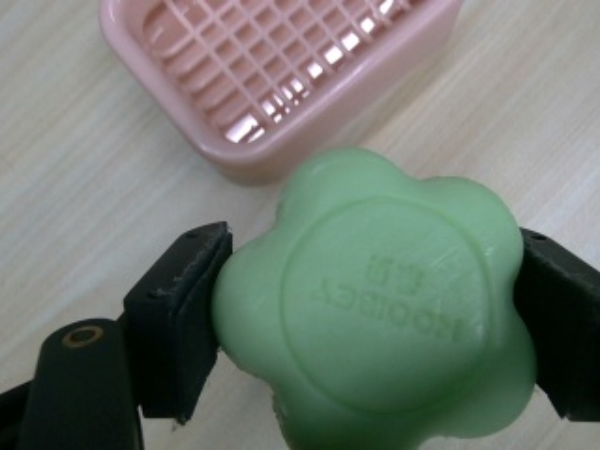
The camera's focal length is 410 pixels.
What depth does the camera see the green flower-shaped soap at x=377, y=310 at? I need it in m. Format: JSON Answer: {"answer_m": 0.071}
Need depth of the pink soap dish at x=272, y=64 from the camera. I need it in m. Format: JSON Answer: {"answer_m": 0.163}
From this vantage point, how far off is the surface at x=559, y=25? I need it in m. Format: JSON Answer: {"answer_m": 0.164}
